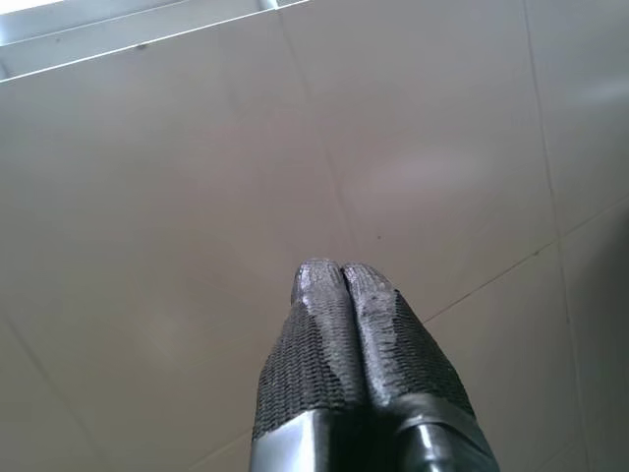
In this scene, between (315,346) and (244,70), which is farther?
(244,70)

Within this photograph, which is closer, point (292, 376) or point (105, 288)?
point (292, 376)

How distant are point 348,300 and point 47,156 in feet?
0.57

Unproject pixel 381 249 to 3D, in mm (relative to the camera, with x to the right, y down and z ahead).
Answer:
(43, 9, 268)

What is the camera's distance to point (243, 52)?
204 millimetres

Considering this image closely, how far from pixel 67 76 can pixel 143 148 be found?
0.141 feet

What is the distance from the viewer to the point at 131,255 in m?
0.20

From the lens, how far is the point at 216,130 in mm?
206

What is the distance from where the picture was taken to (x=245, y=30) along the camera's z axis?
0.664 ft

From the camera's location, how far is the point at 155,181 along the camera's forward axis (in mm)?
200

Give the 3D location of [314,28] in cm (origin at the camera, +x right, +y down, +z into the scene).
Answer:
(-0.2, -11.2, 21.6)

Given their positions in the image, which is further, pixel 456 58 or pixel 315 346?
pixel 456 58

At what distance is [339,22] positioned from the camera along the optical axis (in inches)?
8.72

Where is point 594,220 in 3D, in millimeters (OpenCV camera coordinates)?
(251, -13, 362)

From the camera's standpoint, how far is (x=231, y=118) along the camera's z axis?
20.8 cm

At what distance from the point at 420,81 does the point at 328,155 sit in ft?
0.26

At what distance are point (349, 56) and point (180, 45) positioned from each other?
3.62 inches

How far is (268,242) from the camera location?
0.758ft

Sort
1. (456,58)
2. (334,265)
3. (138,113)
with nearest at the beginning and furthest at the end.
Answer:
(334,265)
(138,113)
(456,58)

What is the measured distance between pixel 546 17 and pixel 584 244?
7.82 inches

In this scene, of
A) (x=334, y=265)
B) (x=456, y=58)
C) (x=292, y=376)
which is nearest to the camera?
(x=292, y=376)

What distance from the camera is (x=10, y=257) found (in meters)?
0.18
